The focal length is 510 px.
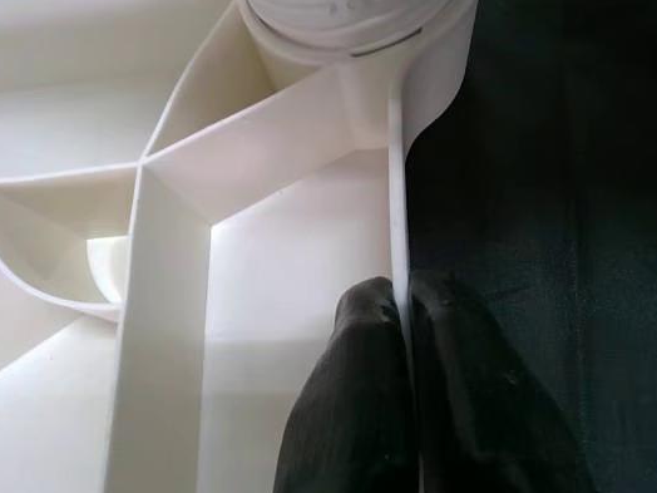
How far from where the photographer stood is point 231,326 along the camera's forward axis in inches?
5.86

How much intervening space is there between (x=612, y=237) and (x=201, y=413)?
12.3 cm

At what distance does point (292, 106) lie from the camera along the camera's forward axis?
5.17 inches

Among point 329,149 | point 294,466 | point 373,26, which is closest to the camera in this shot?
point 294,466

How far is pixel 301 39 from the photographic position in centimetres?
12.2

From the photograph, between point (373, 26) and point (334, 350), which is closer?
point (334, 350)

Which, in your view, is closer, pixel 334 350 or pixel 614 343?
pixel 334 350

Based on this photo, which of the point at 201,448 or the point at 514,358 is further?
the point at 201,448

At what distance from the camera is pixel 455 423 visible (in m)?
0.059

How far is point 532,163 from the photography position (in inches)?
6.06

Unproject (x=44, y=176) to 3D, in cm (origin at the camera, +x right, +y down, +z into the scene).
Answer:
(-8.3, -2.0, 15.3)

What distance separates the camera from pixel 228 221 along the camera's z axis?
15.6 centimetres

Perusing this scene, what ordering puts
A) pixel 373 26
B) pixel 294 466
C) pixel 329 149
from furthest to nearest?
pixel 329 149 > pixel 373 26 > pixel 294 466

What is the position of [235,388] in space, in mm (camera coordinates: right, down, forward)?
(-25, 37, 134)

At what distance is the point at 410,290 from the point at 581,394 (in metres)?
0.074

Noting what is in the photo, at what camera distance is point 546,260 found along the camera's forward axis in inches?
5.64

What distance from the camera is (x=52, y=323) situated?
0.159 meters

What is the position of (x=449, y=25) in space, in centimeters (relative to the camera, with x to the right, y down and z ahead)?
(3.0, -5.6, 12.8)

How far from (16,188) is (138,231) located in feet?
0.157

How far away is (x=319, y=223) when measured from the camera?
0.493ft

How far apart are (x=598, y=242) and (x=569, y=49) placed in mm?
69

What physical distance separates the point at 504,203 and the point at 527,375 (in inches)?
3.81

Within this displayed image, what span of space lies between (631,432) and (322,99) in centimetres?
11.4
